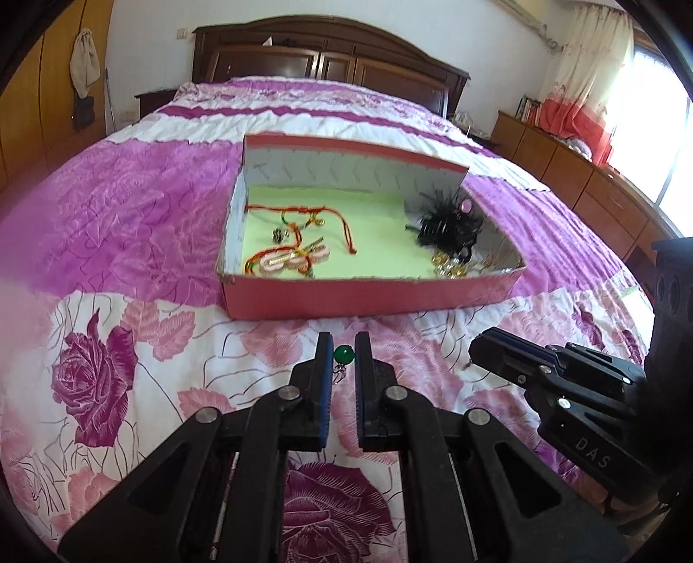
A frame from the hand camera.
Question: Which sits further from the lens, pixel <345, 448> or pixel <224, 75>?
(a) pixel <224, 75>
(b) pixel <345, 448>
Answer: a

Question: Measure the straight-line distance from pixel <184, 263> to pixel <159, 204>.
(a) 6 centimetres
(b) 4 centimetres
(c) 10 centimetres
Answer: c

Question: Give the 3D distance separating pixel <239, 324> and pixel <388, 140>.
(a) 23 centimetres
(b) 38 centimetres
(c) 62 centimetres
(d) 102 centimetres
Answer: c

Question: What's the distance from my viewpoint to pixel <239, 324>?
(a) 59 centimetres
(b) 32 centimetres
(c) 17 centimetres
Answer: c

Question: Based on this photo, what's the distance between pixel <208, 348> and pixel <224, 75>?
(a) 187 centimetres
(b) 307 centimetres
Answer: a

